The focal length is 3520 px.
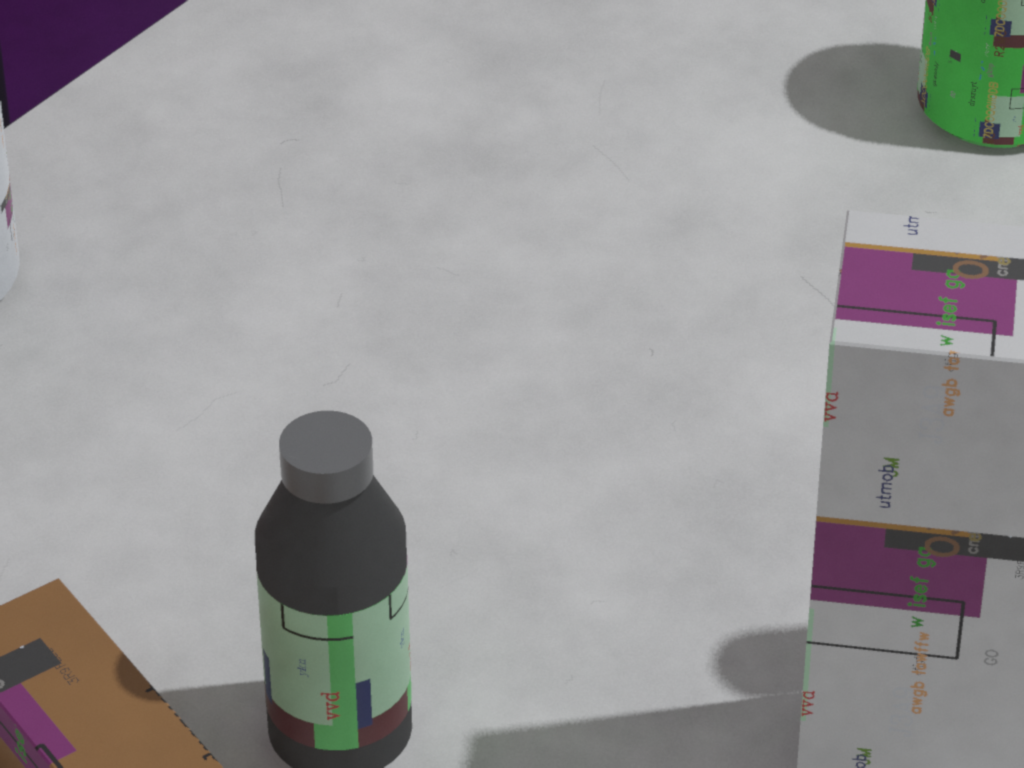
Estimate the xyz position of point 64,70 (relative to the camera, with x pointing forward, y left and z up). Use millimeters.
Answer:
(3011, 382, 268)

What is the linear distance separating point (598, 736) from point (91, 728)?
17.6 centimetres

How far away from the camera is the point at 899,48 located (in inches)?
59.39

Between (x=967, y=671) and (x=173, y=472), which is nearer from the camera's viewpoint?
(x=967, y=671)

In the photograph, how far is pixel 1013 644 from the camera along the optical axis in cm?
110.8

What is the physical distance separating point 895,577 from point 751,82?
437mm

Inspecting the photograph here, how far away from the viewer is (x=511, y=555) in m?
1.278

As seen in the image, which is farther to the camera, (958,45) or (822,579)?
(958,45)

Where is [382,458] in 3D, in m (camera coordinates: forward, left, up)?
(1.317, 0.048, -0.028)

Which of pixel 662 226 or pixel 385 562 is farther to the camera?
pixel 662 226

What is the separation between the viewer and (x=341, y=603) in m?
1.141

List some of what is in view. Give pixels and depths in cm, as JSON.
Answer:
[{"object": "bottle", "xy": [333, 601], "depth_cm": 114.0}]

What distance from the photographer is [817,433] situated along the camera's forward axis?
132.6cm

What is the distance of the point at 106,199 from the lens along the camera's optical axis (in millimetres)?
1433

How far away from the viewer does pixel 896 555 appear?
3.576 ft

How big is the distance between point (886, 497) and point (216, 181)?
451 mm

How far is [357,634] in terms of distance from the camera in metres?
1.152

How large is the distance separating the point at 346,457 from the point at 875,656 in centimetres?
18.0
